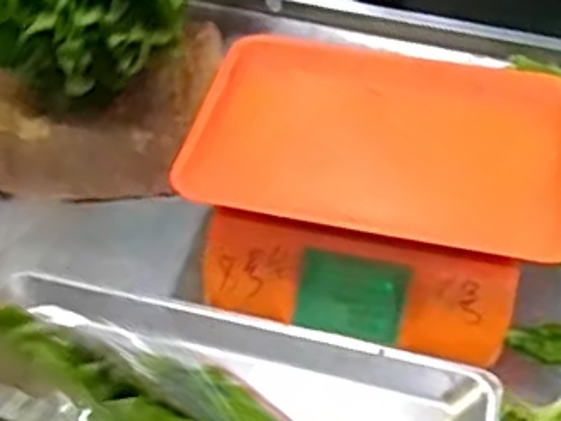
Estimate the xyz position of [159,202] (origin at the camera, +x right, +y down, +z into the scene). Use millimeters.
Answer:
(-113, -7, 913)

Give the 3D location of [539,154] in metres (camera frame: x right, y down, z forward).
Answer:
(0.198, -0.042, 0.770)

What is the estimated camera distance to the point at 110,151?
95.9cm

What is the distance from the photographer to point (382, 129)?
79.4 cm

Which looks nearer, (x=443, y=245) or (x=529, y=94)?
(x=443, y=245)

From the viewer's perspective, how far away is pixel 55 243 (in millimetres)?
859

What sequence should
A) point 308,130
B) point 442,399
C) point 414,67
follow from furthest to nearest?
point 414,67
point 308,130
point 442,399

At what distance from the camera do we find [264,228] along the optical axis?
0.752 m

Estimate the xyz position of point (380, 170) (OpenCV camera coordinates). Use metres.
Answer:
(0.076, -0.030, 0.759)

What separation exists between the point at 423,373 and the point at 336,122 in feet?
0.839

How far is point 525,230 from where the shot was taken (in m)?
0.714

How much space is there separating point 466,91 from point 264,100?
0.171 meters

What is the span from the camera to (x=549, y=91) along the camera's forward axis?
0.839 metres

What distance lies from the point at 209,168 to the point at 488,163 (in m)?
0.214

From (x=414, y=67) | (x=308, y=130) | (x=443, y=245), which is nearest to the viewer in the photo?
(x=443, y=245)

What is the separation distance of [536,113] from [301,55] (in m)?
0.207

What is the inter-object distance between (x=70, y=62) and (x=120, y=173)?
11.4 centimetres

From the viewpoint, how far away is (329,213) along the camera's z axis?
2.382 feet

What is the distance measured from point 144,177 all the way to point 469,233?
35.2 centimetres

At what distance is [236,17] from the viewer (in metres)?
1.156

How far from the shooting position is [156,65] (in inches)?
41.31

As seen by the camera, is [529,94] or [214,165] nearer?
[214,165]
